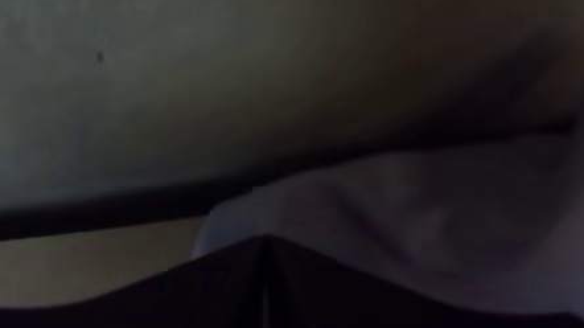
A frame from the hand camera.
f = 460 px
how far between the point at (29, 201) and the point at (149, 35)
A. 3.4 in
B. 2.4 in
A.
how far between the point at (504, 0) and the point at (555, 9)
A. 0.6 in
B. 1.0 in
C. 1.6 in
B.
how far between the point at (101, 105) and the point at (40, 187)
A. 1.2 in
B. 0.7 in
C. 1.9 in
C.
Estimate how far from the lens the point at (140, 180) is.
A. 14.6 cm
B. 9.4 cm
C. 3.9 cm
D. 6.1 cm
A.
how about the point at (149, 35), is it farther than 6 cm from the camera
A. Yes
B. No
A.
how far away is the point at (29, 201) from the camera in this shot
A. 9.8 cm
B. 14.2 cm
B.
